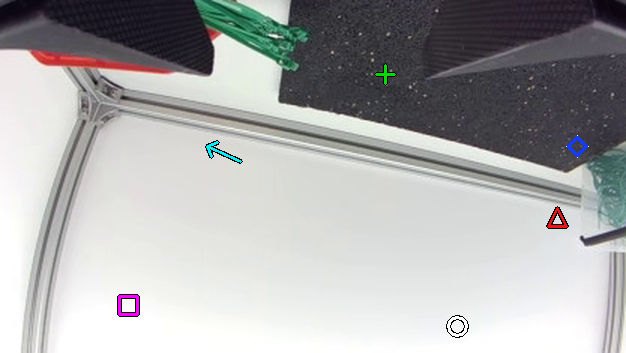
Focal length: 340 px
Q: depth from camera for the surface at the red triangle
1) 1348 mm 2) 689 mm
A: 2
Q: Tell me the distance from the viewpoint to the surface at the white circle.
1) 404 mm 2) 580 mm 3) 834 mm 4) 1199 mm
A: 2
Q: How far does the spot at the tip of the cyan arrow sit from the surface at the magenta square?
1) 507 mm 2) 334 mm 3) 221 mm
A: 2
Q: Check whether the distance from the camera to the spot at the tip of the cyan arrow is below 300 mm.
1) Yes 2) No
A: 2
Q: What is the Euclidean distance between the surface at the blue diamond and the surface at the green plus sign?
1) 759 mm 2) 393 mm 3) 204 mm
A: 2
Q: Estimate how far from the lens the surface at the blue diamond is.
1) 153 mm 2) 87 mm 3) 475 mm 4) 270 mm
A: 3
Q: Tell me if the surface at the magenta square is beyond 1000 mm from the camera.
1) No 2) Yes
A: 1
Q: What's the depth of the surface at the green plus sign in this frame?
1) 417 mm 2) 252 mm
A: 1
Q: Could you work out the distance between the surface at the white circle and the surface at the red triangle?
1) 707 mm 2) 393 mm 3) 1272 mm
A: 2
